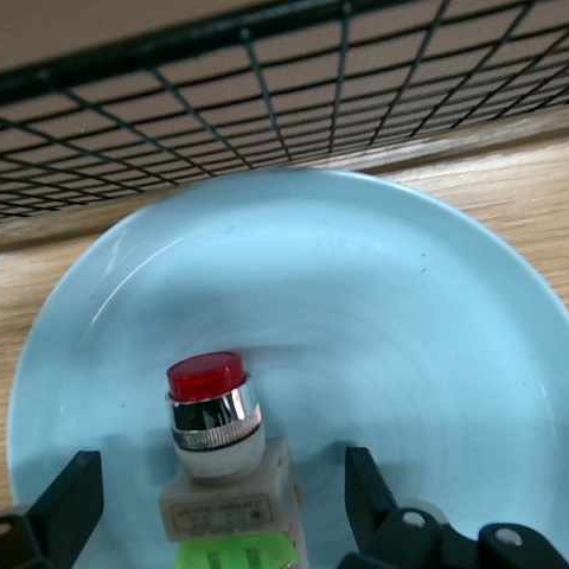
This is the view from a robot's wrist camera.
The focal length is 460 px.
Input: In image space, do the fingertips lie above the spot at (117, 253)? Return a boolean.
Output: False.
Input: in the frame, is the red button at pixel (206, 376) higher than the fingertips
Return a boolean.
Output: True.
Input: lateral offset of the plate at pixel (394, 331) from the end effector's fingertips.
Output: That's 0.056 meters to the right.
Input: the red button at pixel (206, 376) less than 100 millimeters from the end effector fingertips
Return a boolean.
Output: True
